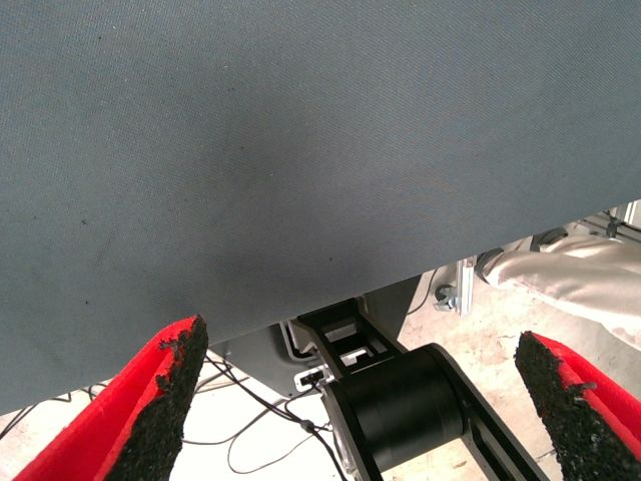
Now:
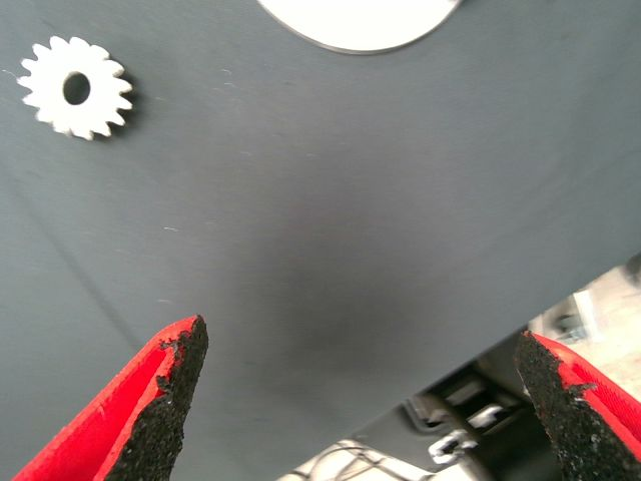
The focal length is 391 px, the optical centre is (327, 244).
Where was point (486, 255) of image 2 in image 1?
[427, 174]
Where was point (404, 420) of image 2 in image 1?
[277, 346]
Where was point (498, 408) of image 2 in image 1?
[369, 351]
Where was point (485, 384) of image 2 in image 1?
[362, 327]
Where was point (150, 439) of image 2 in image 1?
on the gripper
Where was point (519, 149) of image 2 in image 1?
[506, 57]
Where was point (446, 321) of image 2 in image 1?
[359, 239]
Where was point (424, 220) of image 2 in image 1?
[372, 105]
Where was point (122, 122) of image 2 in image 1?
out of view
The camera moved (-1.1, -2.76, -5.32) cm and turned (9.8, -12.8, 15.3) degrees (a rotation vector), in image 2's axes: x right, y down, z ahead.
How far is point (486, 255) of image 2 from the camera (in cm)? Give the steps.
Match in image 1: (427, 174)
Lens distortion: small
Corrected for the turn = (427, 174) rotated by (-9.8, 12.8, -15.3) degrees = (508, 201)
Disparity in y = 201 − 255 = -54 px
Pixels from centre = 201 − 244 = -43 px
Depth = (focal length × move down − pixels from centre × move ahead) / disparity = (391 × (-2.76) − (-43) × (-5.32)) / (-54) = (-1079.16 − 228.76) / (-54) = -1307.92 / (-54) = 24.2 cm
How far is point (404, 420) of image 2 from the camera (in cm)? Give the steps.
Match in image 1: (277, 346)
Lens distortion: small
Corrected for the turn = (277, 346) rotated by (-9.8, 12.8, -15.3) degrees = (404, 420)
Disparity in x = 404 − 404 = 0 px, too small to triangulate
Depth by eye ≈ 90.3 cm
